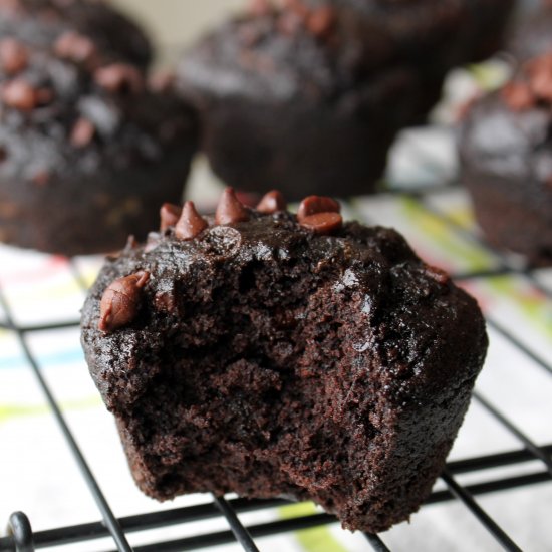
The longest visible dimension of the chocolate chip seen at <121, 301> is 1 cm.
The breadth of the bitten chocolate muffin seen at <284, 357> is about 6 cm.
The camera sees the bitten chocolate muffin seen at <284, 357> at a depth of 21 cm.
